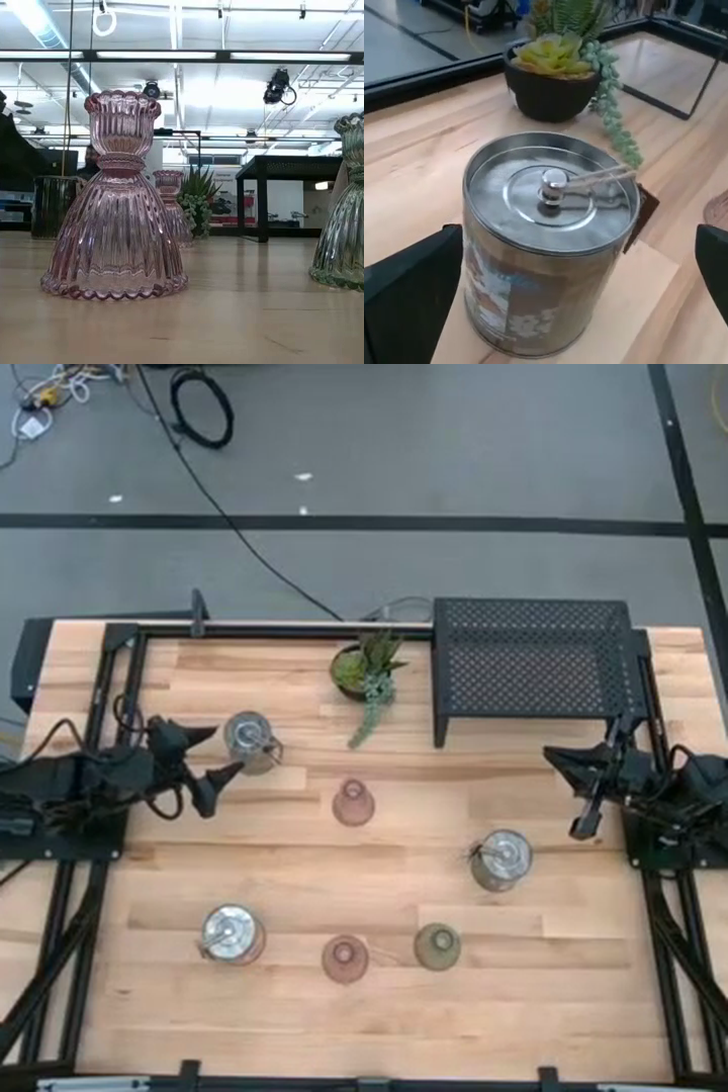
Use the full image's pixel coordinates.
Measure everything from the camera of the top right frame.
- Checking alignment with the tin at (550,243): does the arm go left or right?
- The answer is left.
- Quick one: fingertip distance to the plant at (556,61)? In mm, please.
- The fingertips are 226 mm from the plant at (556,61).
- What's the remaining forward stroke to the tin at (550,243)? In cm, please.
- Roughly 1.3 cm ahead of the tips.
